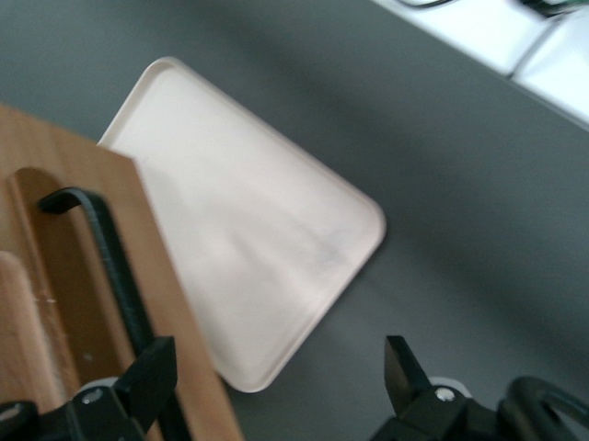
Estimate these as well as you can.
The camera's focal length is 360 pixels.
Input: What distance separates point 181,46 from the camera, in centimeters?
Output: 47.2
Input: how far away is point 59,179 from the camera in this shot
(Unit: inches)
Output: 9.4
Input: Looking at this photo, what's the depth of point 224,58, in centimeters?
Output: 45.5
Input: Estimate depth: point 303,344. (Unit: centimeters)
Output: 40.8
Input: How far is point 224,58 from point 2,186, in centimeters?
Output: 32.5
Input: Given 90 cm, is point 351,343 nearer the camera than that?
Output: Yes.
